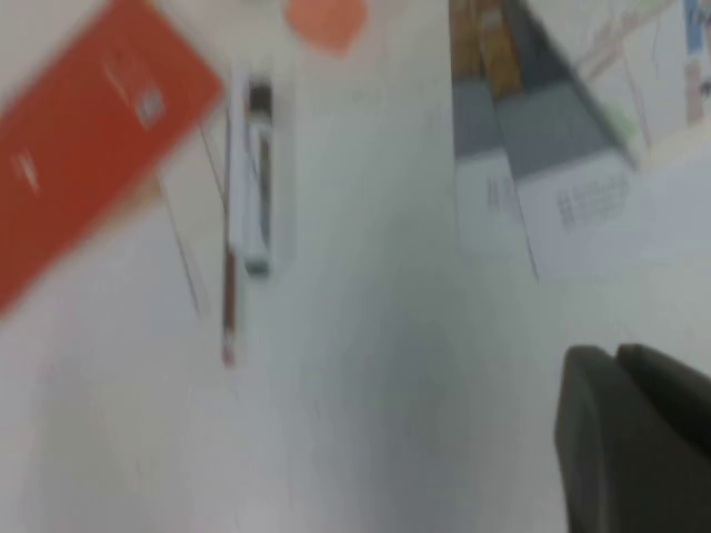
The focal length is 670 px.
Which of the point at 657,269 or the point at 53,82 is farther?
the point at 53,82

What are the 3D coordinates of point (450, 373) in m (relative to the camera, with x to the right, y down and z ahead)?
(0.052, 0.050, 0.339)

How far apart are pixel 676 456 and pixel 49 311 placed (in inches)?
19.78

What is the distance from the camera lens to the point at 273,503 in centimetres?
36.6

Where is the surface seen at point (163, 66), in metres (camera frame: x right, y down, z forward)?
(-0.144, -0.164, 0.532)

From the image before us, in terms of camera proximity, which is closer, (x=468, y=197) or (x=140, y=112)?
(x=468, y=197)

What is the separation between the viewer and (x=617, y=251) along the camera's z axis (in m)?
0.318

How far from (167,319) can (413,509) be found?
21.0 centimetres

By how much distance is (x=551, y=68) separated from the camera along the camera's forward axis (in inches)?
14.44

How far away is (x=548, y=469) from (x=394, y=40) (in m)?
0.276

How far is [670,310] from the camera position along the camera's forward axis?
0.299m

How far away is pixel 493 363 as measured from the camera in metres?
0.329

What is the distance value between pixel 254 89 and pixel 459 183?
181 millimetres

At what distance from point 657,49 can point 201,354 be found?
11.95 inches

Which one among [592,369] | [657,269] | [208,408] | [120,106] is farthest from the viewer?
[120,106]

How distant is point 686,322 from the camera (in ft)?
0.966

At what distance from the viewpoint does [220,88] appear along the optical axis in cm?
49.3

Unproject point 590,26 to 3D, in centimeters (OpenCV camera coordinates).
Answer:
(12.4, -12.6, 34.4)

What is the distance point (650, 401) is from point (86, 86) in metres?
0.578

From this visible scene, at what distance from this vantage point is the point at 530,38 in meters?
0.380

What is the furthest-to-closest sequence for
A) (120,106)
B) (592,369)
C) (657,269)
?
(120,106) > (657,269) > (592,369)

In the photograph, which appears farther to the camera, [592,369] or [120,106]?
[120,106]

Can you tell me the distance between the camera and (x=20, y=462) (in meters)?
0.472
